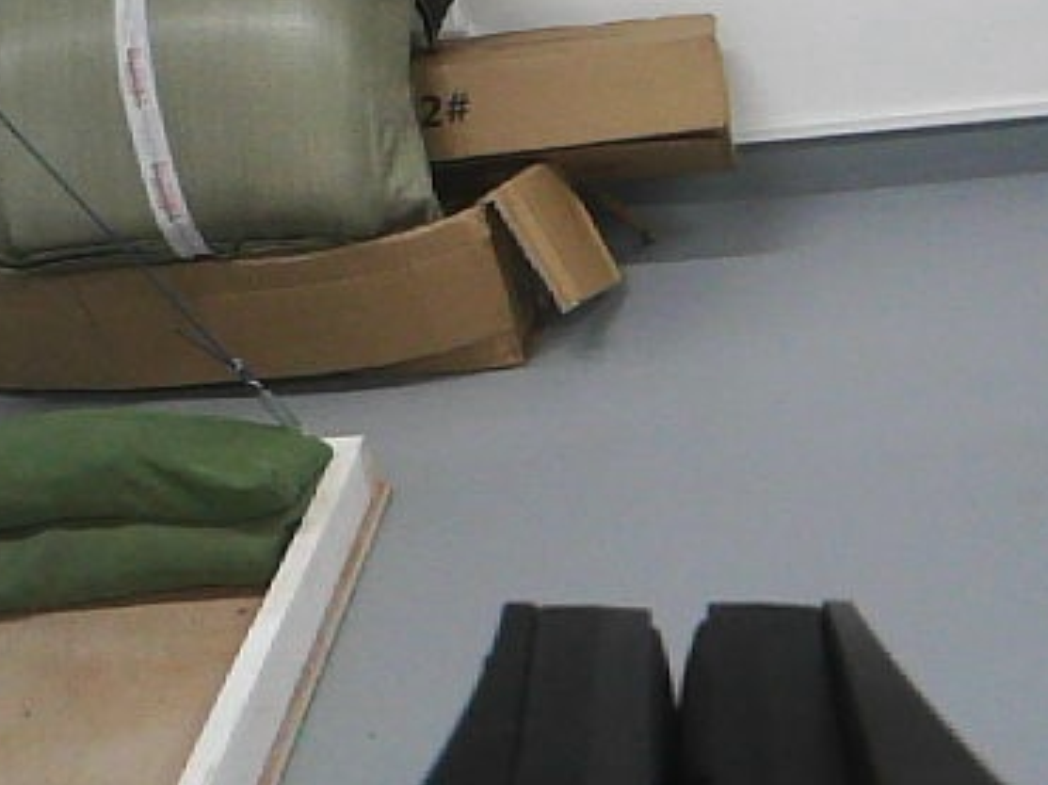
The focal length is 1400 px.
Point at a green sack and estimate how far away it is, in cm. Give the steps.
Pixel: (66, 464)
Endpoints: (106, 411), (110, 521)
Size in pixels = sqrt((110 - 106)^2 + (521 - 411)^2) = 110 px
Actual size ≈ 13.0 cm
Depth = focal length * actual size / size in pixels = 1400 * 13.0 / 110 = 165.5 cm
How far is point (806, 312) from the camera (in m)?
2.116
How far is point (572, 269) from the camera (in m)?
2.058
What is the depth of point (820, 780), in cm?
11.1
